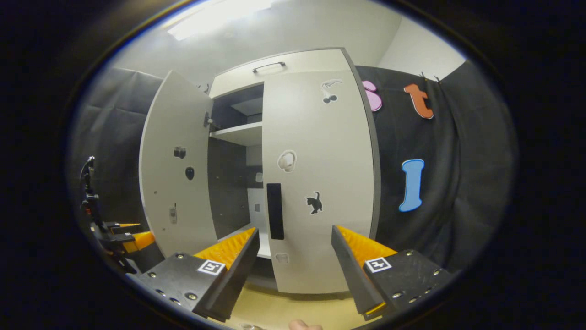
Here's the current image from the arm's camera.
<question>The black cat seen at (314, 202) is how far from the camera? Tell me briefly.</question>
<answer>The black cat seen at (314, 202) sits 32.7cm from the camera.</answer>
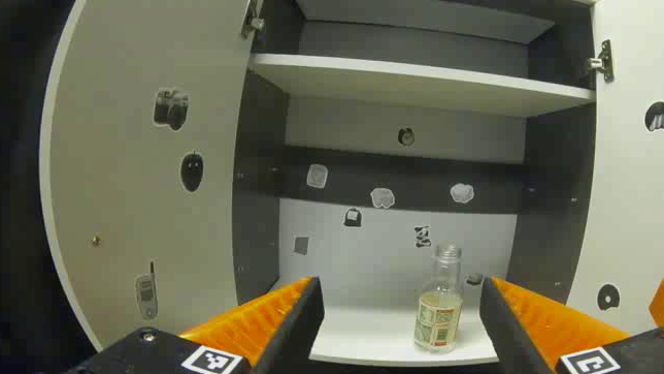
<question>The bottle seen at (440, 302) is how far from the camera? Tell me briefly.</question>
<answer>The bottle seen at (440, 302) sits 41.5cm from the camera.</answer>
